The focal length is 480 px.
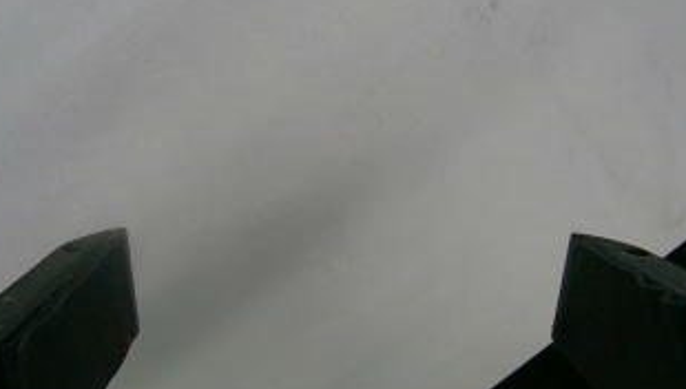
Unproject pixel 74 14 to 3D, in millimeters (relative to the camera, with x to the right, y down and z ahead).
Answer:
(-81, -54, 139)

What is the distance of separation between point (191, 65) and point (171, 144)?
0.084 ft

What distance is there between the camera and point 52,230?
143 millimetres

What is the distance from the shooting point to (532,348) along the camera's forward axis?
0.614 feet

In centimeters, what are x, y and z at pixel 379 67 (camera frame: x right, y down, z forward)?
(1.1, -4.1, 16.2)

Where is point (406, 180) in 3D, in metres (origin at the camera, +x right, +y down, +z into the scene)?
(0.021, -0.005, 0.168)

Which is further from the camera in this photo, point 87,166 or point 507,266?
point 507,266

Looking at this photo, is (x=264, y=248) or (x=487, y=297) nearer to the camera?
(x=264, y=248)

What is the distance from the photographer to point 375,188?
0.166 metres

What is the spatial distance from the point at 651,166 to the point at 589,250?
0.403 ft

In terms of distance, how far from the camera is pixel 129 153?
14.6cm

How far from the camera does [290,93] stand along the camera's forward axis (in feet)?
0.512

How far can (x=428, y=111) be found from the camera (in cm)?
16.7

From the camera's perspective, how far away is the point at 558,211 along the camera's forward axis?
0.183 meters

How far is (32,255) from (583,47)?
0.648ft

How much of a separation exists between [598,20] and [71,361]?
0.189 meters

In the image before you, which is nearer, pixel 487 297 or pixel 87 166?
pixel 87 166

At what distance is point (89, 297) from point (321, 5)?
0.381 ft

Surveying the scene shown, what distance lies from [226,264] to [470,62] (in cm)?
10.6

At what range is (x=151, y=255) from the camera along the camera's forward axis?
151 millimetres

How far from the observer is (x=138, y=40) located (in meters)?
0.144
